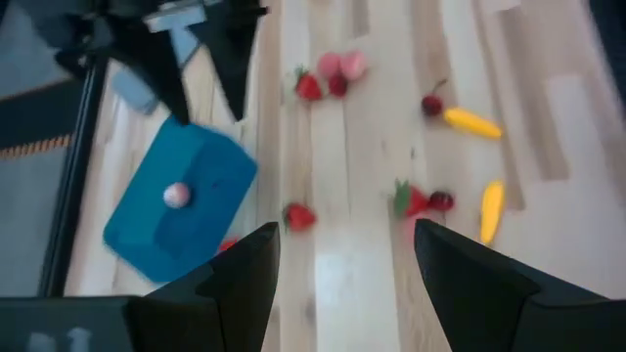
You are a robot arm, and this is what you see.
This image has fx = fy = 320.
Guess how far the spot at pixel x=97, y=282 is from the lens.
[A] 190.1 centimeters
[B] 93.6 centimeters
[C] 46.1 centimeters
C
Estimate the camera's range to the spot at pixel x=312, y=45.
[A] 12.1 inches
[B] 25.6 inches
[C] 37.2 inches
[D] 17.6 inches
D
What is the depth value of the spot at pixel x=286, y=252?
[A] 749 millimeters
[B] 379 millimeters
B
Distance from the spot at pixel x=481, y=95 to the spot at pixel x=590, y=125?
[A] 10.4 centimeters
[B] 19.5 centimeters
A
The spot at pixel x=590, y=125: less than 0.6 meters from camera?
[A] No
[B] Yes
B
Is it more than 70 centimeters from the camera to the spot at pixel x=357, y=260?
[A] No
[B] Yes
A
